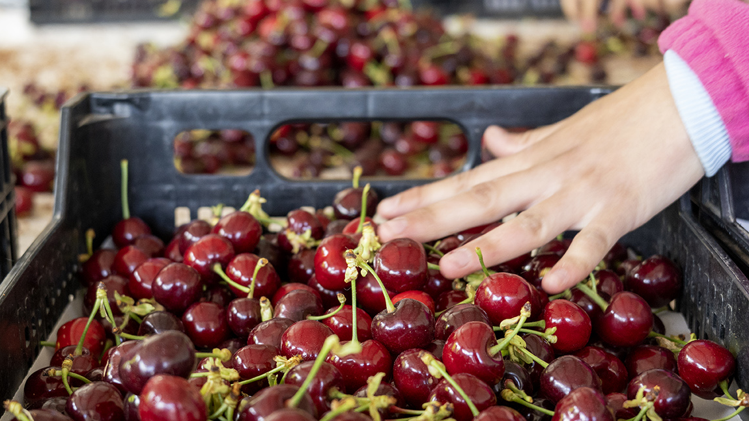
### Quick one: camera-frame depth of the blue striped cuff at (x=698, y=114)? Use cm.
51.1cm.

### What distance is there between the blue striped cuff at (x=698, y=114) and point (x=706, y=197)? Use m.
0.046m.

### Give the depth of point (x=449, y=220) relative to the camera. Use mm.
530mm.

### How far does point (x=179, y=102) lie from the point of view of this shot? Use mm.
603mm.

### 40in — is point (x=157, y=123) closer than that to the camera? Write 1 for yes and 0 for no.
1

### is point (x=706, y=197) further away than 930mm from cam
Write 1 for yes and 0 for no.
0

